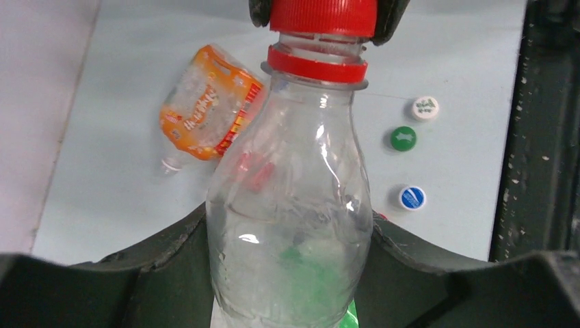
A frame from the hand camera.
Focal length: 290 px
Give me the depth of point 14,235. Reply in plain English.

In camera coordinates, point 14,235 has a depth of 0.524 m.

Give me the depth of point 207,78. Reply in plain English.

In camera coordinates, point 207,78 has a depth of 0.392 m.

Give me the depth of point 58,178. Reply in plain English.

In camera coordinates, point 58,178 has a depth of 0.543 m.

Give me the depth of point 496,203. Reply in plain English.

In camera coordinates, point 496,203 has a depth of 0.324 m.

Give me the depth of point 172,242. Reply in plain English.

In camera coordinates, point 172,242 has a depth of 0.088 m.

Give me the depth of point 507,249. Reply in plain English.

In camera coordinates, point 507,249 has a depth of 0.313 m.

